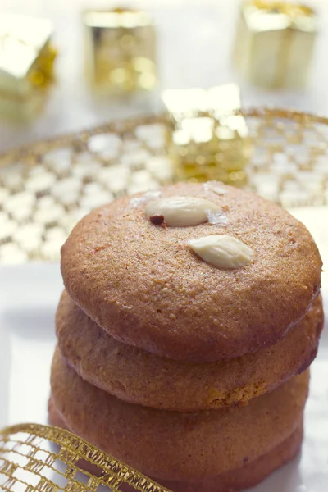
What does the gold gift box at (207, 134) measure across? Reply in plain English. The gold gift box at (207, 134) has a width of 33 millimetres.
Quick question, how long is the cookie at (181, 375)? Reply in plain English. The longest side of the cookie at (181, 375) is approximately 63 millimetres.
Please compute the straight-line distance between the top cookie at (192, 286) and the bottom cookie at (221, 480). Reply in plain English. Taking depth into account, the top cookie at (192, 286) and the bottom cookie at (221, 480) are 58 millimetres apart.
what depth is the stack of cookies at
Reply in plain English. The stack of cookies has a depth from the camera of 227 millimetres.
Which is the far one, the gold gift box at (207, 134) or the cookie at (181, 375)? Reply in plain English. Between the gold gift box at (207, 134) and the cookie at (181, 375), the object deeper in the scene is the gold gift box.
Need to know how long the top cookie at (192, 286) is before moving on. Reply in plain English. Lengthwise, the top cookie at (192, 286) comes in at around 67 millimetres.
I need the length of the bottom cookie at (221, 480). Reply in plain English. The real-world length of the bottom cookie at (221, 480) comes to approximately 68 millimetres.
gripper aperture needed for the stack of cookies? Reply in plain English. The true width of the stack of cookies is 70 millimetres.
